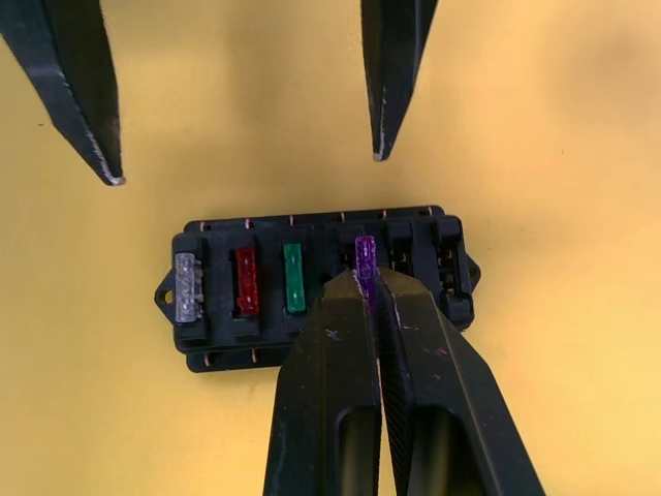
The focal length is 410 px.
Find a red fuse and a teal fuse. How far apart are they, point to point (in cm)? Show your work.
Red fuse: at (246, 269), depth ≈ 11.6 cm
Teal fuse: at (292, 248), depth ≈ 11.8 cm
Offset across the image ≈ 1.4 cm
Depth offset = 11.8 - 11.6 = 0.2 cm
Total distance = sqrt(offset across the image^2 + depth offset^2) = sqrt(1.4^2 + 0.2^2) = 1.4 cm
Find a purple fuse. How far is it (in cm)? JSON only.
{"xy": [366, 245], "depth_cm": 10.8}
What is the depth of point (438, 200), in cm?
15.2
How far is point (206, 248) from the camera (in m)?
0.121
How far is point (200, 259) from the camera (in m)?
0.118
